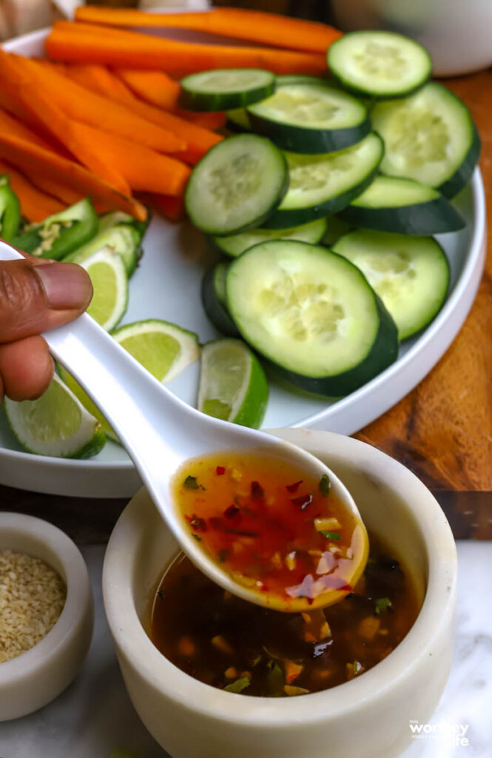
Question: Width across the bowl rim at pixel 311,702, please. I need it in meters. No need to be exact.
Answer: Roughly 0.09 meters

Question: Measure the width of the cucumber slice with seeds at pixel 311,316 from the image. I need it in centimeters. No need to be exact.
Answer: Roughly 4 centimeters

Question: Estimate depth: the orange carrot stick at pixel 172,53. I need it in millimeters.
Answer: Roughly 544 millimeters

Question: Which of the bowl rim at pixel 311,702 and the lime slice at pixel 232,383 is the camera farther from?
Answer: The lime slice

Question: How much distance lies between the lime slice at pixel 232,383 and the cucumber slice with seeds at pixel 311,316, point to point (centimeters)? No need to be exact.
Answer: Roughly 4 centimeters

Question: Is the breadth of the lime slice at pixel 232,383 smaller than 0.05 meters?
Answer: Yes

